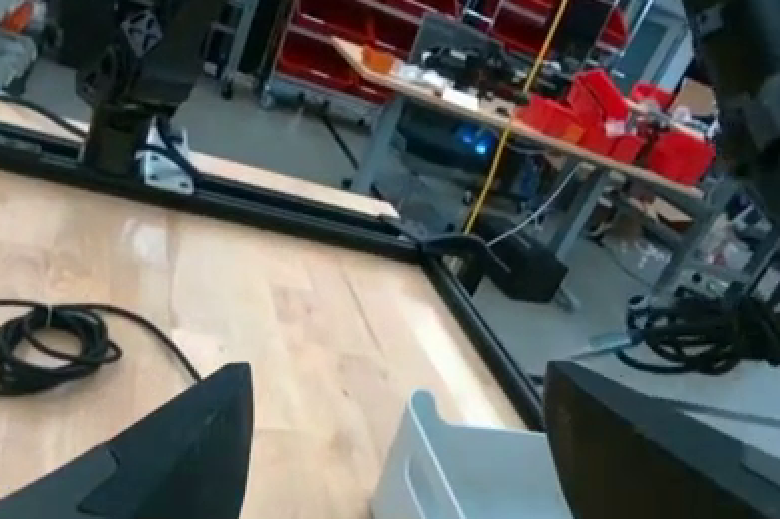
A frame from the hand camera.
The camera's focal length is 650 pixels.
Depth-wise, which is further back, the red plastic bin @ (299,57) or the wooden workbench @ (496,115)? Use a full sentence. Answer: Of the red plastic bin @ (299,57) and the wooden workbench @ (496,115), the one sitting further away is the red plastic bin.
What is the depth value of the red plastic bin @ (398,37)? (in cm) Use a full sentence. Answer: The red plastic bin @ (398,37) sits 386.5 centimetres from the camera.
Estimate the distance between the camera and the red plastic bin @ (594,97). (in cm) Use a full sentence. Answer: The red plastic bin @ (594,97) is at a depth of 267.4 centimetres.
